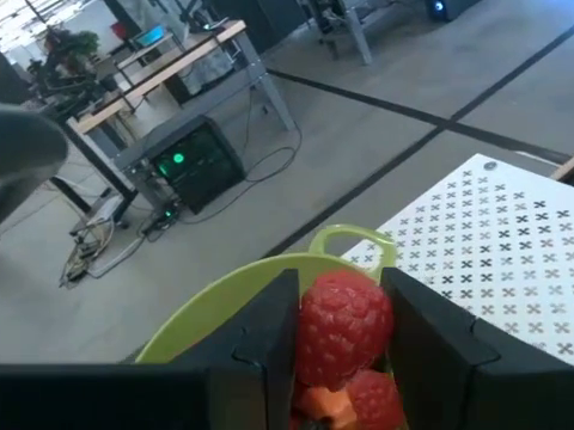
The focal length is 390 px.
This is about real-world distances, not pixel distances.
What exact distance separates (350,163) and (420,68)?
1146 millimetres

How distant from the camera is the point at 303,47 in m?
4.86

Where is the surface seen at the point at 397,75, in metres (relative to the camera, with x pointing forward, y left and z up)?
(3.053, -0.888, 1.113)

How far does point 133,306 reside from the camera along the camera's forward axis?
244.9 cm

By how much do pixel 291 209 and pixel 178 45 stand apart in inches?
61.60

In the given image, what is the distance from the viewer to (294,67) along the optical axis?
14.696ft

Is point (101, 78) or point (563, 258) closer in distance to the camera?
point (563, 258)

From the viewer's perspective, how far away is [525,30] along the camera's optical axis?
261.8 cm

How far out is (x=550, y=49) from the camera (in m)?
2.28

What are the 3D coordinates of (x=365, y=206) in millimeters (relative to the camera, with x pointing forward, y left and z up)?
(2059, -423, 47)

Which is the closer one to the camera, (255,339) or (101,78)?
(255,339)

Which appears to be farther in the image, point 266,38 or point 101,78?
point 266,38

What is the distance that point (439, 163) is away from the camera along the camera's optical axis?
2.01 metres

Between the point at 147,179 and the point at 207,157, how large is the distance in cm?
48.7

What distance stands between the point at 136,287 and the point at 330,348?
274.7 centimetres

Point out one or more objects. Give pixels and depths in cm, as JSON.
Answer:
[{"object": "red strawberry", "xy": [343, 315], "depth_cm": 8.3}]

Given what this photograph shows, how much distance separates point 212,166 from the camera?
2.93 meters

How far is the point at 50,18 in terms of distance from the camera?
143.58 inches
